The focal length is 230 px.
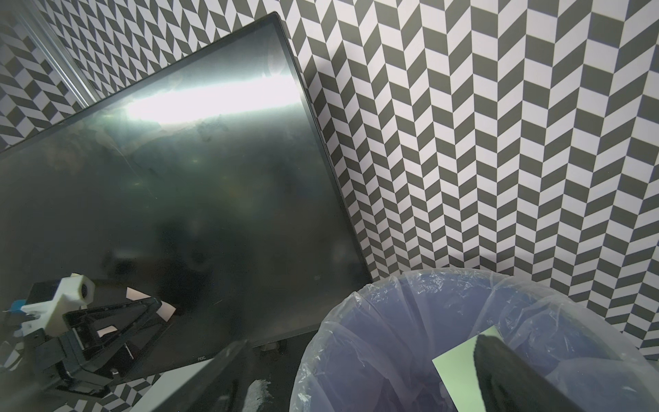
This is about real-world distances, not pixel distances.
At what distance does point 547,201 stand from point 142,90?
0.511m

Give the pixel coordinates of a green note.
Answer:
[458,371]

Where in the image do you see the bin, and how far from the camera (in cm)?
(335, 331), 23.8 cm

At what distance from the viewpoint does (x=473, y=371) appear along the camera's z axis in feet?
0.624

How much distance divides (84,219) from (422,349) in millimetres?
465

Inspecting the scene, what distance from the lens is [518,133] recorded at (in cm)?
29.0

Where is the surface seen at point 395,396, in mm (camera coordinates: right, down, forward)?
(66, 214, 290)

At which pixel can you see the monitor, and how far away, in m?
(178, 200), 0.282 m

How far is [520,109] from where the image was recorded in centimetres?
27.7

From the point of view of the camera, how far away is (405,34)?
279mm

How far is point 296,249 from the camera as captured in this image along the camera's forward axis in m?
0.296

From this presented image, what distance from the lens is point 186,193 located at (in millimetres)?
278

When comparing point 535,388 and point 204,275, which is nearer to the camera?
point 535,388

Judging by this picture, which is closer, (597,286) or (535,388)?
(535,388)

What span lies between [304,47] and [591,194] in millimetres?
421

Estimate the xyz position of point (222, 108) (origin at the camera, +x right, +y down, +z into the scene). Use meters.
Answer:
(-0.128, -0.105, 0.244)

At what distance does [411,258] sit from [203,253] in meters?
0.360

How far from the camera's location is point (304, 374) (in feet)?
0.664

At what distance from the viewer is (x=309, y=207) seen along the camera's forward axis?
27.7 cm

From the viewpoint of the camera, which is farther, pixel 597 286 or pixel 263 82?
pixel 597 286
